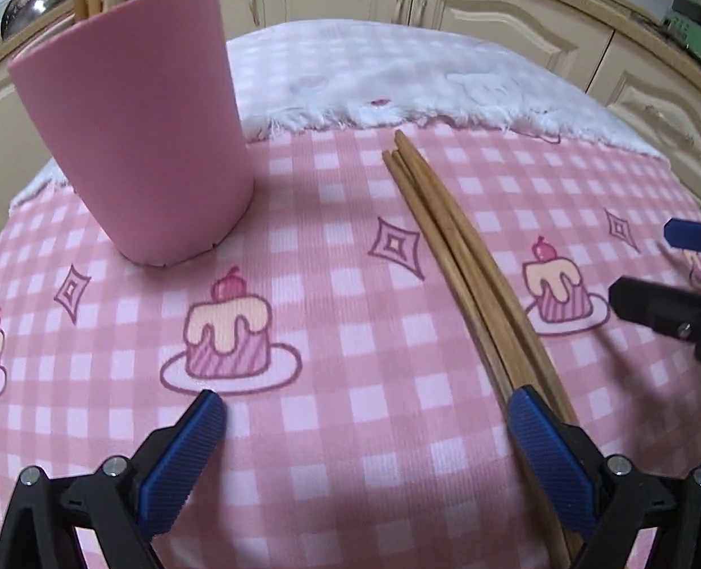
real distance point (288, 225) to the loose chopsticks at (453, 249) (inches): 3
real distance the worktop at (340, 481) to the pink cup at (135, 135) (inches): 5
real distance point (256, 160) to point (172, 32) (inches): 4
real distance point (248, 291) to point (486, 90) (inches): 9
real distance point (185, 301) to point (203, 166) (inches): 2
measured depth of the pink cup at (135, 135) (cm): 9
